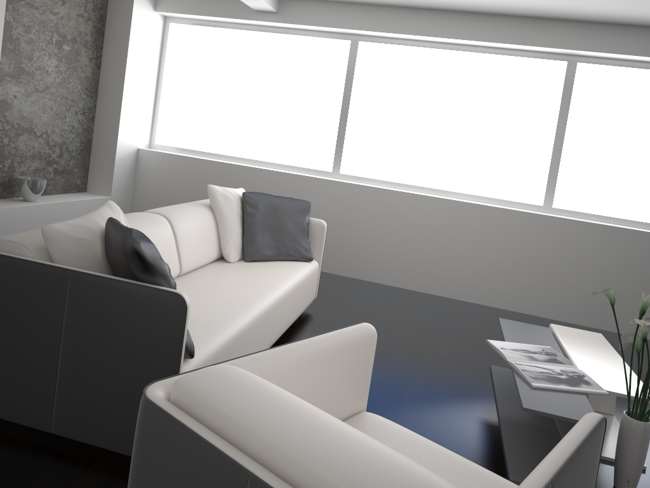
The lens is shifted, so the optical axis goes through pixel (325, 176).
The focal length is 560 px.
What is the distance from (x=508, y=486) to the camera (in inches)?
59.9

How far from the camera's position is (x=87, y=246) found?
7.32ft

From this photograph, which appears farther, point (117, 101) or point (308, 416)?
point (117, 101)

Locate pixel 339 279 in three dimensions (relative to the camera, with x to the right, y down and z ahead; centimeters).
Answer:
(14, 93, 508)

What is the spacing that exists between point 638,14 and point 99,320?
4.23m

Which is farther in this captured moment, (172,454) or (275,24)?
(275,24)

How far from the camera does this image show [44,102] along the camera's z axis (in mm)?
4793

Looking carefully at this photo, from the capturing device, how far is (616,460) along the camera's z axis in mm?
2292

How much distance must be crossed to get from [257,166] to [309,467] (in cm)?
467

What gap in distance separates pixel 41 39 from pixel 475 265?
164 inches

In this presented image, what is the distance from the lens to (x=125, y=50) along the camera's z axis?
17.5ft

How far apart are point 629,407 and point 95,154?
15.9 feet

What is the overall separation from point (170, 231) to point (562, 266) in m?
3.34

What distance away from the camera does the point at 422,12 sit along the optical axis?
496 cm

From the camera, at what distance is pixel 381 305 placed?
4.44m

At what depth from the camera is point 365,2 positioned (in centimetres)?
501

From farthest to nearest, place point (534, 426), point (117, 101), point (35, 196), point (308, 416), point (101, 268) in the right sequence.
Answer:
point (117, 101) → point (35, 196) → point (534, 426) → point (101, 268) → point (308, 416)

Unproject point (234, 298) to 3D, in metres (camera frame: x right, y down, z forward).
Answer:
(-0.46, 0.61, 2.82)

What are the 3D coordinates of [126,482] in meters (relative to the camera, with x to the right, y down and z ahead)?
(-0.67, 1.03, 1.89)

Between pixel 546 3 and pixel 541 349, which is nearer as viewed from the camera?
pixel 541 349

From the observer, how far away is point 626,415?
227 cm

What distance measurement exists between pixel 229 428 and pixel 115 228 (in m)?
1.32

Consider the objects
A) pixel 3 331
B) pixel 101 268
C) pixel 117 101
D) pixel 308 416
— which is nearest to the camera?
pixel 308 416
